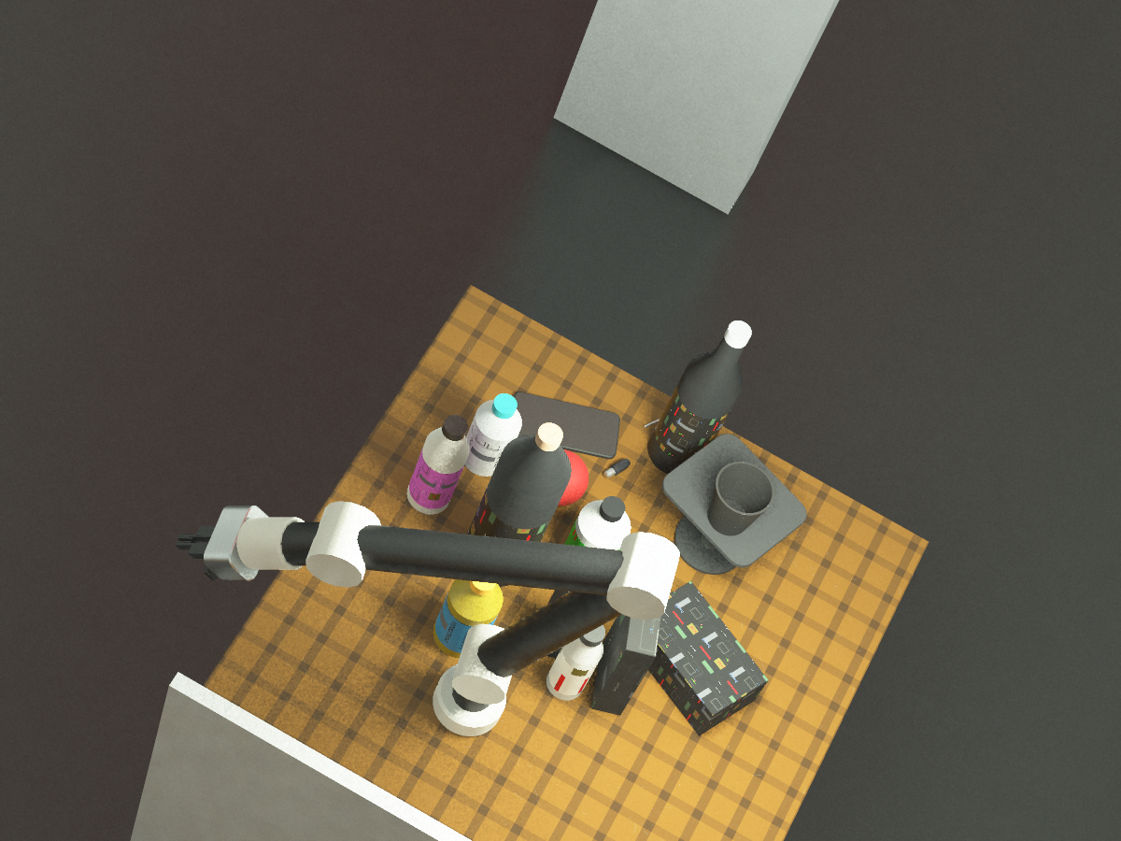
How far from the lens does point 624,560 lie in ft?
9.34

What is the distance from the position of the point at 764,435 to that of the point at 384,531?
1.81 metres

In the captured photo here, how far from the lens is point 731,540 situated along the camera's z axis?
10.763 feet

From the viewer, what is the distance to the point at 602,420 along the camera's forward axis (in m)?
3.46

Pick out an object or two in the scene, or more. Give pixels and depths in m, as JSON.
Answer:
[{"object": "bottle", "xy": [575, 664], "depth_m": 3.169}]

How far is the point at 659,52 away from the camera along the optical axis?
4.61 meters

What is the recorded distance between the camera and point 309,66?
4.80 metres

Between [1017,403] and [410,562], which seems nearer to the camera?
[410,562]

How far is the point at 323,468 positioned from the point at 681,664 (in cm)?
128.3

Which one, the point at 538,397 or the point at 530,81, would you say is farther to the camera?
the point at 530,81

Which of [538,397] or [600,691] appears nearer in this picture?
[600,691]

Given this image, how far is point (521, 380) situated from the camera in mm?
3477

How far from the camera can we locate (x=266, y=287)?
14.886 ft

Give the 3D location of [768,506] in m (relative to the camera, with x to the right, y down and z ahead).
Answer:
(0.256, 0.105, 3.228)

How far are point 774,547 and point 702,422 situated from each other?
0.21 m

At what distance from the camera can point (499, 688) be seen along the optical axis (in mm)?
3082

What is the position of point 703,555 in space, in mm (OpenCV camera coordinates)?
(186, 175, 3395)

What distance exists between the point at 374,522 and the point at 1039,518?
204.7 centimetres
